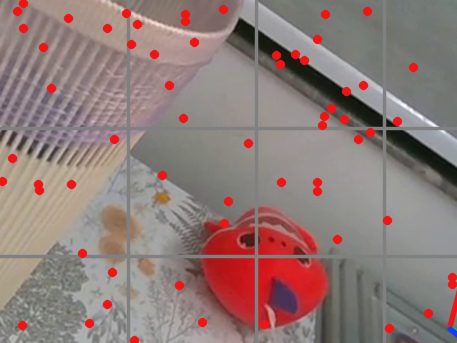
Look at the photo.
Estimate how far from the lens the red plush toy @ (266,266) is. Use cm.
56.4
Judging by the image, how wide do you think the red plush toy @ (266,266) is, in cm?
12.1
